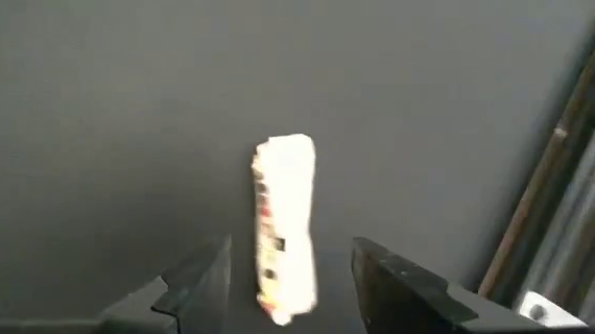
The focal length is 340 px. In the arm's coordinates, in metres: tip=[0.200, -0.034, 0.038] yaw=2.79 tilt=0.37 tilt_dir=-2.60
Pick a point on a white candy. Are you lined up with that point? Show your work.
White candy: pixel (285, 230)
Going straight down, the gripper lands at: (265, 225)
Gap right in the image ≈ 0.008 m
Gap up in the image ≈ -0.002 m
Image right, in the arm's axes = (cos(yaw), sin(yaw)) = (cos(2.79), sin(2.79)) = (-0.939, 0.344)
Image up, in the arm's axes = (-sin(yaw), cos(yaw)) = (-0.344, -0.939)
Move = gap right × image right + gap up × image up = 0.008 × (-0.939, 0.344) + (-0.002) × (-0.344, -0.939) = (-0.007, 0.005) m
Goal = tip + move = (0.200, -0.034) + (-0.007, 0.005) = (0.193, -0.029) m
Distance to move = √((-0.007)² + 0.005²) = 0.009 m
Lined up (within 0.02 m)? 0.009 < 0.02, so yes
